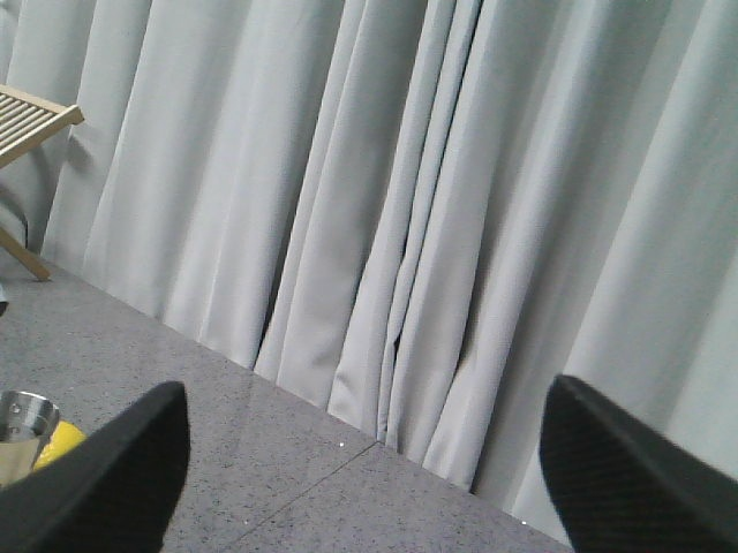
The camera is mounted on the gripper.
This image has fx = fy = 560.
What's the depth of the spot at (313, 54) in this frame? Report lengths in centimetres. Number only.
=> 72.7
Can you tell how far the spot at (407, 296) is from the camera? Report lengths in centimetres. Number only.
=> 65.3
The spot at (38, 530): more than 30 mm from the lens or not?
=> yes
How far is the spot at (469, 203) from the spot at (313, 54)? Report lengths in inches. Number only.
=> 11.5
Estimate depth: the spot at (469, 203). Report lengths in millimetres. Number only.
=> 626
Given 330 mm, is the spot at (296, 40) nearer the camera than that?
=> no
